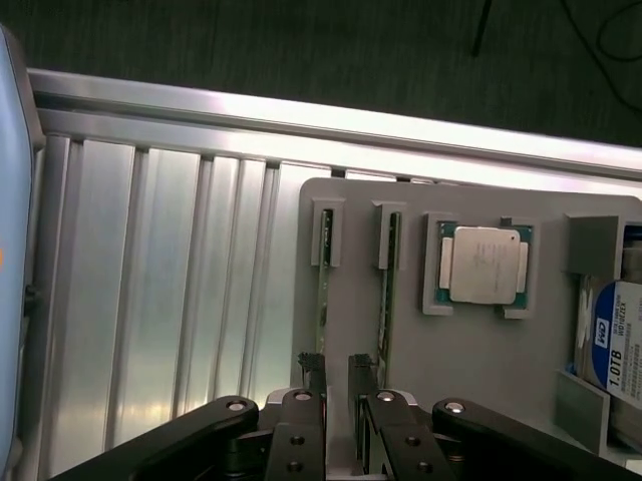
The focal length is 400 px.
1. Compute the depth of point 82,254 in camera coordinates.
24 centimeters
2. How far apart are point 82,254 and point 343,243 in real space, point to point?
16 centimeters
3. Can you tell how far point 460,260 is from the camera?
22 centimeters
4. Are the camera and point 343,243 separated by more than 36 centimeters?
No
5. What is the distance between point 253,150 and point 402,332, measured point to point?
14 centimeters
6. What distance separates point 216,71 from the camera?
105 centimeters
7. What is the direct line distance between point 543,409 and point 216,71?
108 centimeters
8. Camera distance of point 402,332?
23 centimeters
